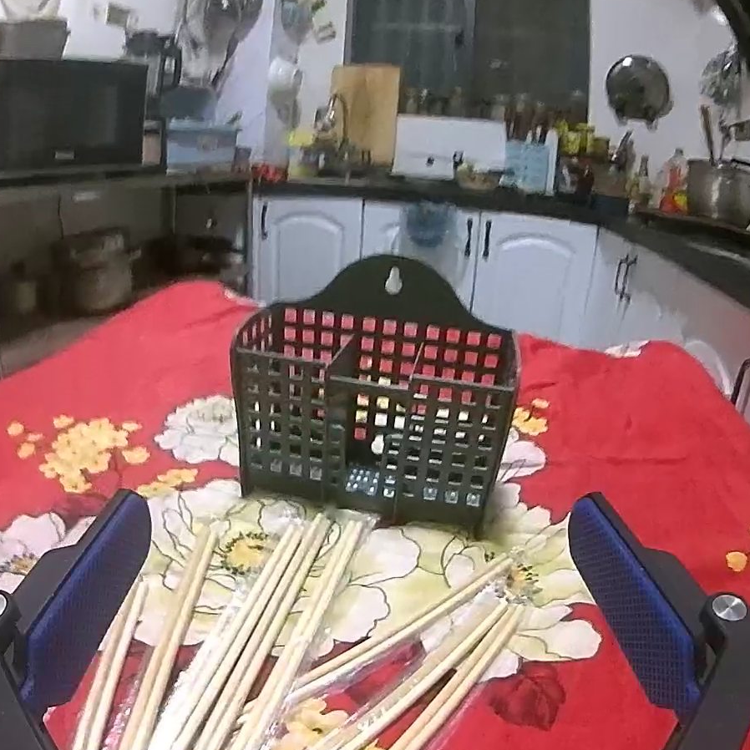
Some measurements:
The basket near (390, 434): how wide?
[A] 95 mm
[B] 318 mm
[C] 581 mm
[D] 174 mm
D

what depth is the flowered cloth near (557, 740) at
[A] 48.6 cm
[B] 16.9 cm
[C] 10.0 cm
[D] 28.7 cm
B

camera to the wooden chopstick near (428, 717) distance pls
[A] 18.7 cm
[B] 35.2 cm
A

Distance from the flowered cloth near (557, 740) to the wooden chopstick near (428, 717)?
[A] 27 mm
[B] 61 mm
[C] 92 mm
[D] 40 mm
B

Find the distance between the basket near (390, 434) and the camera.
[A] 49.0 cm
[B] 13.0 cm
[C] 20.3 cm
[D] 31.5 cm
D

